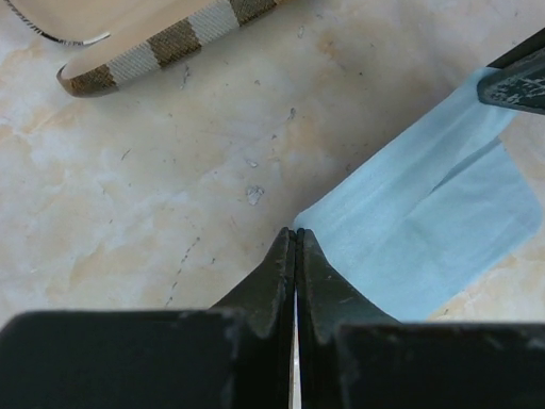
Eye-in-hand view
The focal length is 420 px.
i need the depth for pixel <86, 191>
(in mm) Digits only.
191
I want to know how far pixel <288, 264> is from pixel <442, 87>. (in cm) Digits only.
15.1
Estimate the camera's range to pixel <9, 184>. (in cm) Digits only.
18.8
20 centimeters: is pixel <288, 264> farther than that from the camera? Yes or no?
no
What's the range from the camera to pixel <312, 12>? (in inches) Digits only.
8.1
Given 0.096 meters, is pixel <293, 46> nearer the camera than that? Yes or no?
no
